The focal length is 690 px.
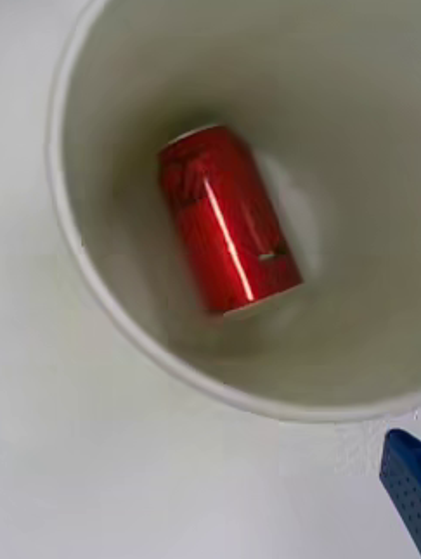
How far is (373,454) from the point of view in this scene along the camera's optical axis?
19.23 inches

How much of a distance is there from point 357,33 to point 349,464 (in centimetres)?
28.8

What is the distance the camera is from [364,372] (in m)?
0.30

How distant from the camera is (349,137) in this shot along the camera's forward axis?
16.45 inches

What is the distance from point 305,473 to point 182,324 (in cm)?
13.4

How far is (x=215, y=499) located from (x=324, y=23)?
0.31m

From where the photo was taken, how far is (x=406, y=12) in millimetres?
315

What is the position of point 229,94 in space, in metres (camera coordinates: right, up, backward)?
(0.011, 0.116, -0.426)

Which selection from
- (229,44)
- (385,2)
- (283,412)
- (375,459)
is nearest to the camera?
(283,412)

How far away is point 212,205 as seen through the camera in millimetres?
419

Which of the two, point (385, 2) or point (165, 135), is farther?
point (165, 135)

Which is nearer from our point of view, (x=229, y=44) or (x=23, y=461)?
(x=229, y=44)

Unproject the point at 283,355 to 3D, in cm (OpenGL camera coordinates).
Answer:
(4.1, -4.4, -40.1)

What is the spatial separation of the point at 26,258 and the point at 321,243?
20.5 cm

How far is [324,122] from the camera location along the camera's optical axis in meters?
0.42

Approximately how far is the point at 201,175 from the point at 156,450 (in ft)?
0.62

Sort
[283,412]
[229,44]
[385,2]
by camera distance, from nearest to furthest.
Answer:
[283,412] → [385,2] → [229,44]

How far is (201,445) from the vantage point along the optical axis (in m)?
0.47

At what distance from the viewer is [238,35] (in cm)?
35.4

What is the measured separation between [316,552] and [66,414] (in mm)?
192

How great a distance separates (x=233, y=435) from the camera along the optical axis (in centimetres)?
47.5

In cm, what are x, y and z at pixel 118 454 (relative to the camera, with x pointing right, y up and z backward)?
(-6.3, -11.9, -46.2)
